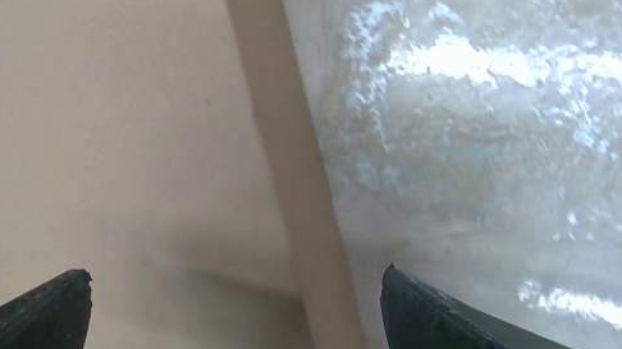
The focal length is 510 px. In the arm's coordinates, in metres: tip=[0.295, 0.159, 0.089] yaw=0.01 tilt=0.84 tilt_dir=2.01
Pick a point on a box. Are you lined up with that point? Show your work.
Box: pixel (76, 68)
Spot straight below the gripper: (250, 268)
Offset right in the picture ≈ -0.064 m
Offset up in the picture ≈ 0.066 m
Picture right, in the arm's axes = (cos(yaw), sin(yaw)) = (cos(0.01), sin(0.01)) = (1.000, 0.010)
Picture up, in the arm's axes = (-sin(yaw), cos(yaw)) = (-0.010, 1.000)
Move = offset right * picture right + offset up * picture up = -0.064 * (1.000, 0.010) + 0.066 * (-0.010, 1.000) = (-0.065, 0.065) m
Target = tip + move = (0.295, 0.159) + (-0.065, 0.065) = (0.230, 0.224) m
Length of the move = sqrt((-0.065)^2 + 0.065^2) = 0.092 m
Lined up (within 0.02 m)? 0.092 >= 0.02, so no
